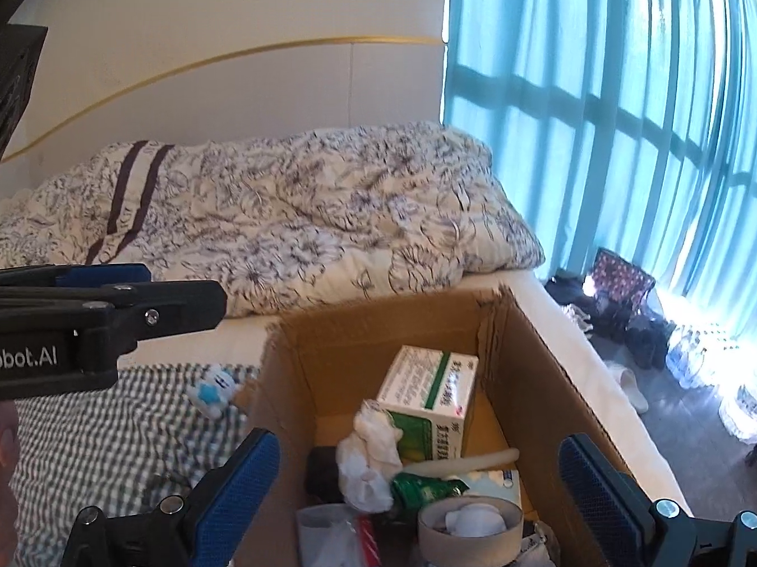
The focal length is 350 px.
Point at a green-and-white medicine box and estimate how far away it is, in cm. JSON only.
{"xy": [428, 392], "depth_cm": 29.8}
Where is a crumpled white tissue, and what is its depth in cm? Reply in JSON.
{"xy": [364, 462], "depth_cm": 25.3}
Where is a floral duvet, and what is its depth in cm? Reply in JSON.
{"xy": [309, 210], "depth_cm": 65.5}
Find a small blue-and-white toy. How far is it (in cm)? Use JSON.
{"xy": [213, 392], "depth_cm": 36.2}
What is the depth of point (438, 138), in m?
0.744
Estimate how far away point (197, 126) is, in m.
0.912
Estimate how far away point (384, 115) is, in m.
1.058
